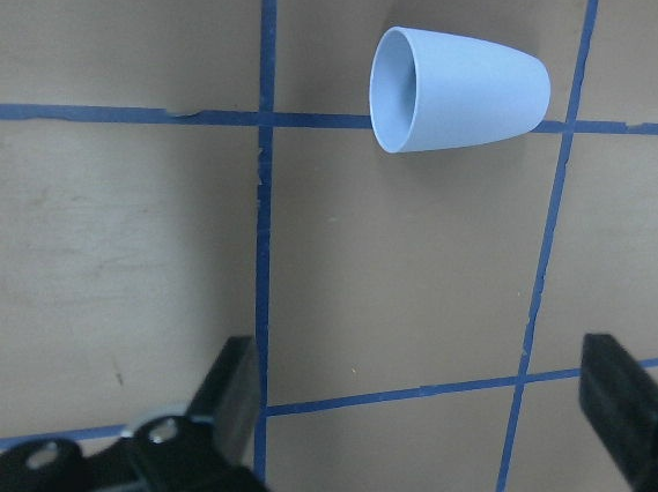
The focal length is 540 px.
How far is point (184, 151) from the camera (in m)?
0.358
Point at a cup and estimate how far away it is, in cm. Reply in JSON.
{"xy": [445, 90], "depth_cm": 32.3}
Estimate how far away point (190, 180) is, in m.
0.365
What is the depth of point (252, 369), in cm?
13.9
